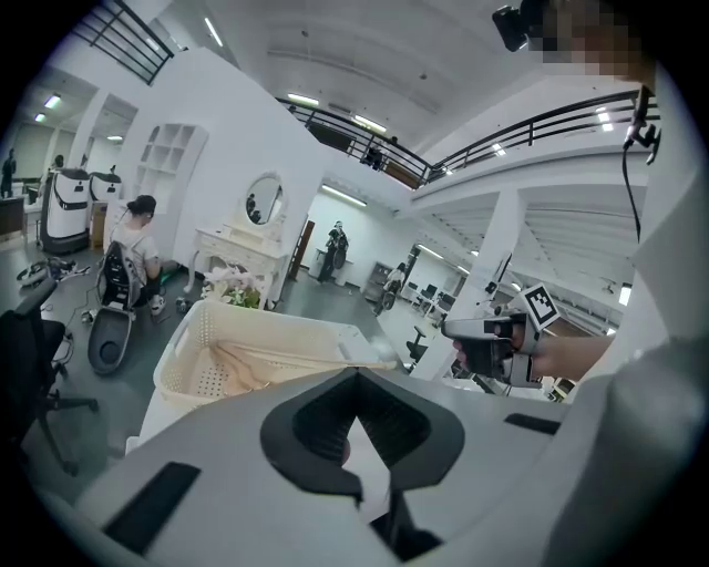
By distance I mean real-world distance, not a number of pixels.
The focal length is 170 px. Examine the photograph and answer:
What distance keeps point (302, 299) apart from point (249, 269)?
137.4 cm

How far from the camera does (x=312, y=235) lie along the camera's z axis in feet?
13.987

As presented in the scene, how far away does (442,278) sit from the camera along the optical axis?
17.956 feet

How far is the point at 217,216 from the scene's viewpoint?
5.384 ft

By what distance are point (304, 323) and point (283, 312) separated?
1919mm

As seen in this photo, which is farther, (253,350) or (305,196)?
(305,196)

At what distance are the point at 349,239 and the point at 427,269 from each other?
2.795 m

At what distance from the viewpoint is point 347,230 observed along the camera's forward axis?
14.471 ft

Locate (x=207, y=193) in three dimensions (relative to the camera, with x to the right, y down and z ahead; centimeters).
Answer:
(-182.9, -116.3, 153.7)

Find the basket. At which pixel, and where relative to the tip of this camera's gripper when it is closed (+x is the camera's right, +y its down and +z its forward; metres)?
[211, 352], offset (-0.379, 0.121, 0.230)

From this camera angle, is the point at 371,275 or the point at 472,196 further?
the point at 371,275

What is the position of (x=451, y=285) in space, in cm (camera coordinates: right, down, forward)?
(335.2, -2.4, 528.9)

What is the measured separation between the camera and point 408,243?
15.852 feet

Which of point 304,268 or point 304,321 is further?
point 304,268

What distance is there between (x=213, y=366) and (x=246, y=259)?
1.454m

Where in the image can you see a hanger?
(291, 356)

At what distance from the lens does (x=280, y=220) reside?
5.956 feet

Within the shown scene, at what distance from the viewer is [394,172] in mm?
3341

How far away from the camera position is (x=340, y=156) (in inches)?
115.69
